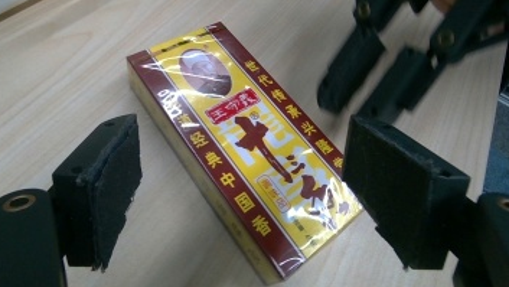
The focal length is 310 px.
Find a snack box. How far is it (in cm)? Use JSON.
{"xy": [263, 160], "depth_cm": 13.5}
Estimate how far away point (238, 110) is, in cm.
14.7
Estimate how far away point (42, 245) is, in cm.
5.4
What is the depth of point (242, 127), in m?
0.143
